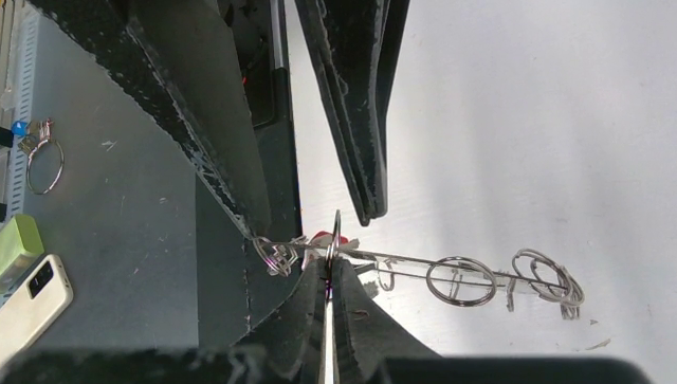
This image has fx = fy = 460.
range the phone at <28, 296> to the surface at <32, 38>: 0.450 metres.
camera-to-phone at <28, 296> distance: 0.598 metres.
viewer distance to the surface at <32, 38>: 0.775 metres.
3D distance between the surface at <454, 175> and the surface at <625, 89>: 0.145 metres.
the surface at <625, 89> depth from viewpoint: 0.359 metres.
